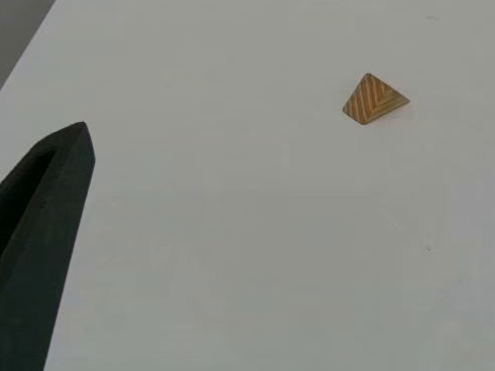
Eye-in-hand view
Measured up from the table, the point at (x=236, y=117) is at 0.0 cm.
